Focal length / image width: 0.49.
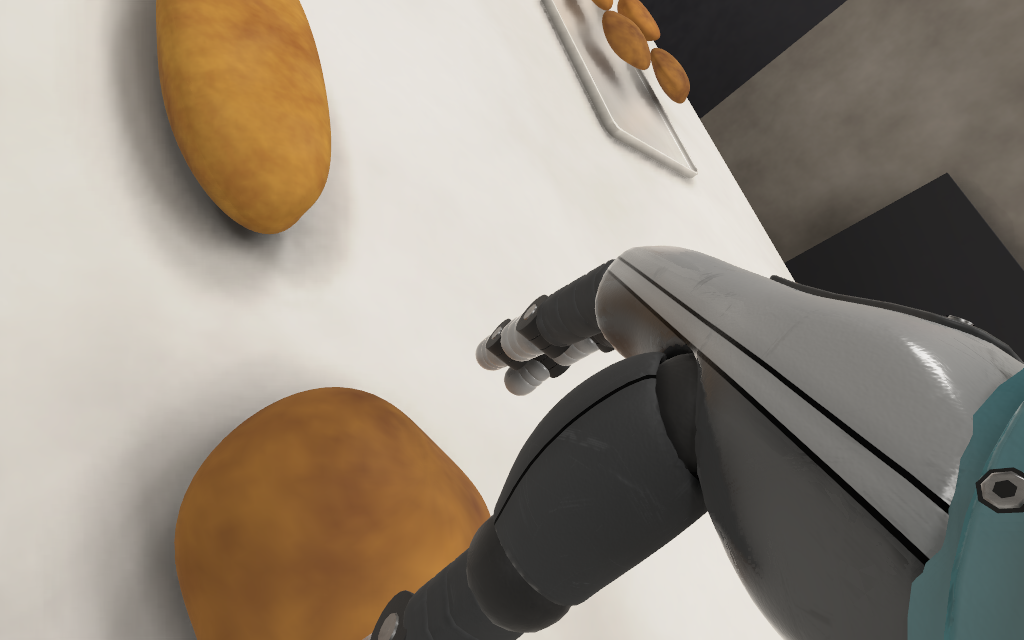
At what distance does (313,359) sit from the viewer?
0.289 metres

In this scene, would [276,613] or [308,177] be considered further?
[308,177]

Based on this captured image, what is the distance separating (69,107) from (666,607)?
1.573 feet

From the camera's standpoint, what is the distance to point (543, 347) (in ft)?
0.573

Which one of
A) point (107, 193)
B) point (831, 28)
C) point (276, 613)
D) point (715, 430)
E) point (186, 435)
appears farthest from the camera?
point (831, 28)

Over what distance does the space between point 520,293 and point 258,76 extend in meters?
0.247

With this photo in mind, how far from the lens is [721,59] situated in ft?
7.502

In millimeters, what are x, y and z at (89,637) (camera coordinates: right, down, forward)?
(-146, 109, 180)

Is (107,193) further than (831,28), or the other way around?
(831,28)

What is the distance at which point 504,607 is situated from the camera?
9.3 cm

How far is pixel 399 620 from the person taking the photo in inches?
4.41

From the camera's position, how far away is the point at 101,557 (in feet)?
0.630

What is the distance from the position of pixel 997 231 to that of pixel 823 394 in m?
1.913

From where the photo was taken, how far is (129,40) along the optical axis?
1.013ft

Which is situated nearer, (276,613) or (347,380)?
(276,613)

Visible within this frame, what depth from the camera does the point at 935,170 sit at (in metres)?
1.541

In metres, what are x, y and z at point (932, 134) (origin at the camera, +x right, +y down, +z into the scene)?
(1.248, -0.551, 1.550)

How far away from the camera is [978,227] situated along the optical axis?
1.393 meters

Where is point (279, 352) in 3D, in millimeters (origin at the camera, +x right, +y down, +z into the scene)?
(-123, 17, 277)

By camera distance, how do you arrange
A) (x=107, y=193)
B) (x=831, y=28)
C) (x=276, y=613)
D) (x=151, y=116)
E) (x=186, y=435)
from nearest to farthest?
1. (x=276, y=613)
2. (x=186, y=435)
3. (x=107, y=193)
4. (x=151, y=116)
5. (x=831, y=28)

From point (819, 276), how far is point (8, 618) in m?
1.879

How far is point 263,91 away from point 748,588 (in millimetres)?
312

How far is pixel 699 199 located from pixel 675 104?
0.412 meters
